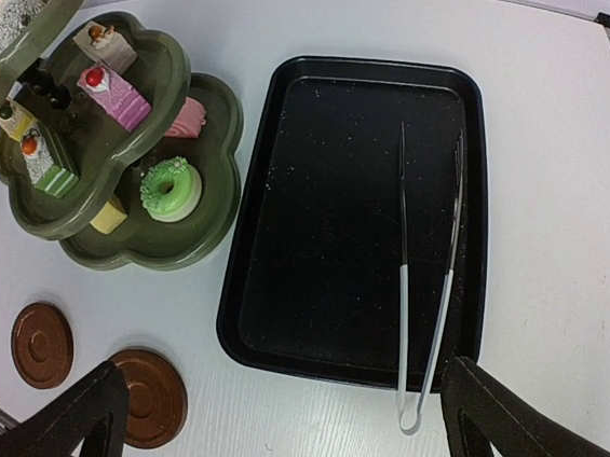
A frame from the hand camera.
> Reading the image from its top edge downward, does the green doughnut @ (171, 188) come after the pink slice @ (114, 96)?
yes
> Which direction, left or right, in the camera's frame, would you tell someone to slide the gripper so it sits level with the green doughnut @ (171, 188) side to side?
left
> Would you be wrong to say the pink slice @ (114, 96) is in neither the centre nor the left of the picture?
yes
> Suppose a lens blur is added that grows stronger with distance from the camera. Which of the green doughnut @ (171, 188) or the pink slice @ (114, 96) would be more blurred?
the green doughnut
> If rows were numbered upward starting from the bottom edge, which of the pink slice @ (114, 96) or the green doughnut @ (171, 188) would be in a lower-numbered row?
the green doughnut
